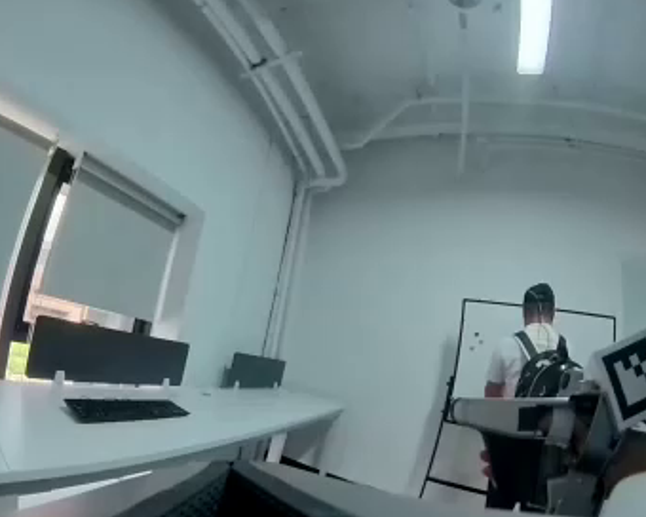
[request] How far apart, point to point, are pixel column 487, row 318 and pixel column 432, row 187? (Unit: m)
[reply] 1.32 meters
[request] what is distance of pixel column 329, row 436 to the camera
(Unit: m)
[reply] 2.24 meters
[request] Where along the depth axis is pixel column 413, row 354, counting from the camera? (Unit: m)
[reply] 2.38 meters
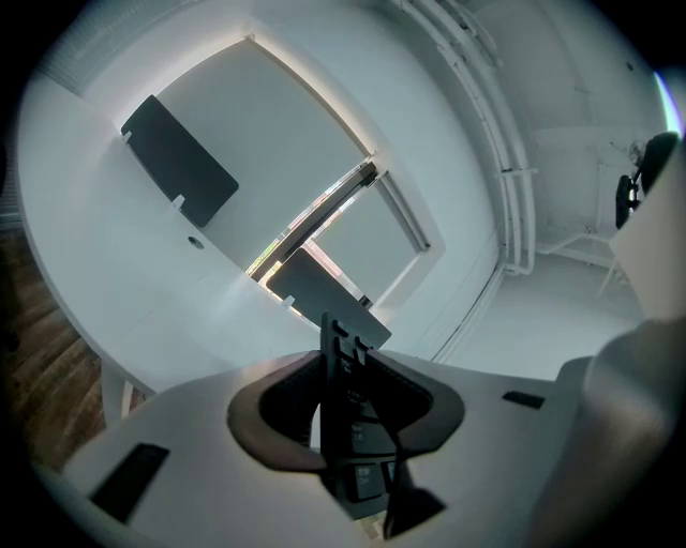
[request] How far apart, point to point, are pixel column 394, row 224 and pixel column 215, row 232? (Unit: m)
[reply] 1.09 meters
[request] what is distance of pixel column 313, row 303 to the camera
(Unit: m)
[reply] 0.74 meters
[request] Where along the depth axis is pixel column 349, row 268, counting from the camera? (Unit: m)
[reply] 1.05 meters
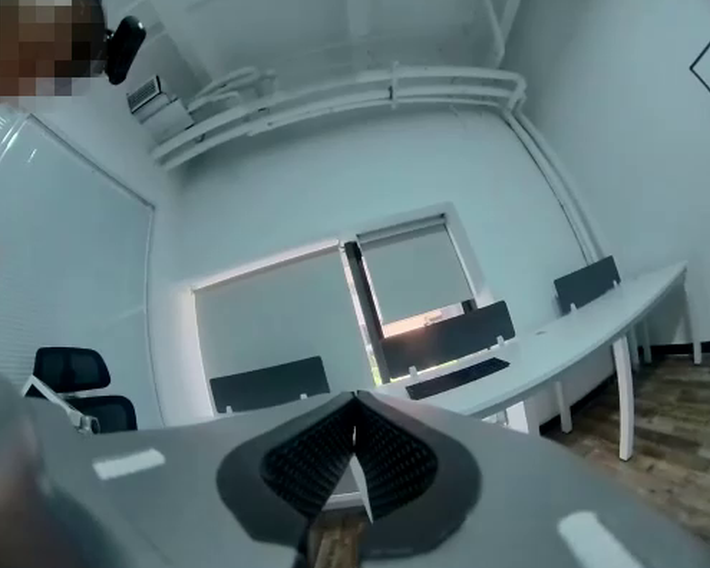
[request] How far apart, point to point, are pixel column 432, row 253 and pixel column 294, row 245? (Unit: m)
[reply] 0.97 meters
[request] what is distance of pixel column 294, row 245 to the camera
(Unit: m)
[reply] 1.42 meters
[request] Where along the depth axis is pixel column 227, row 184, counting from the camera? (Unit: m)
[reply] 1.62 meters
